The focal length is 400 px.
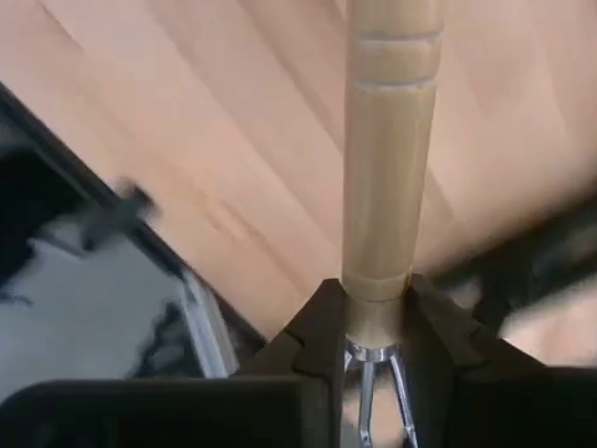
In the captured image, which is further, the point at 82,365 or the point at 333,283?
the point at 82,365

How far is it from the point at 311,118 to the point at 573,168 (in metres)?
0.19

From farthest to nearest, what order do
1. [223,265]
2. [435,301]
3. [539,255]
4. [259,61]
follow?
[223,265]
[539,255]
[259,61]
[435,301]

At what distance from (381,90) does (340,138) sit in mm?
204

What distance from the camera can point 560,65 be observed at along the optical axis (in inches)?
9.52

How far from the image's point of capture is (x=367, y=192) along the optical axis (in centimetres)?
8.3

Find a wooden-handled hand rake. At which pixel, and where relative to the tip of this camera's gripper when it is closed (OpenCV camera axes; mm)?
(392, 163), offset (-1, -31, -30)

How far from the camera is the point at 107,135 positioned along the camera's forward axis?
0.920ft

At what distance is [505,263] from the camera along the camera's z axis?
0.28m

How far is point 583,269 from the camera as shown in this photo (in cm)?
29.8

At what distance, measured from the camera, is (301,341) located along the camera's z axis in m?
0.07

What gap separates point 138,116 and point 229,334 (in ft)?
0.59

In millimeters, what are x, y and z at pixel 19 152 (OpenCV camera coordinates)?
(-190, -49, 289)

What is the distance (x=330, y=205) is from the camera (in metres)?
0.30

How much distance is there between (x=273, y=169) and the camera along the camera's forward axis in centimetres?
28.7

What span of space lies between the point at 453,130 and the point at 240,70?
145mm

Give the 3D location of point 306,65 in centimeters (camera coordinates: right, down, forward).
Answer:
(0.6, -9.8, 25.1)

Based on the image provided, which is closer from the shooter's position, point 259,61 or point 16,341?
point 259,61
